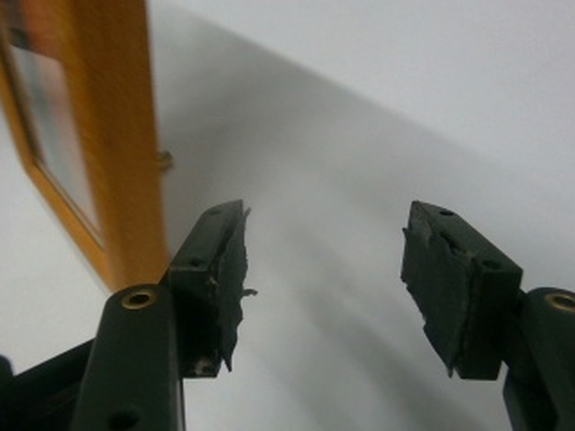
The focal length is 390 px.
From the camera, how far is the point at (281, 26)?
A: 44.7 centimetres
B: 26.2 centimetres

B

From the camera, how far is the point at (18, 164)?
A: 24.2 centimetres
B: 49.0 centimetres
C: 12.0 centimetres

A

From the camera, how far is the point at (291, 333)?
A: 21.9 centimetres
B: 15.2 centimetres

B

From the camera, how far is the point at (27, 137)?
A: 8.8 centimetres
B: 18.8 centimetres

B

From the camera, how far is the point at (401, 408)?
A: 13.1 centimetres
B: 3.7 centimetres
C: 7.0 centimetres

A

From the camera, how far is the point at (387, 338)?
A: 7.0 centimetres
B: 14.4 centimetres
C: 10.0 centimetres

B

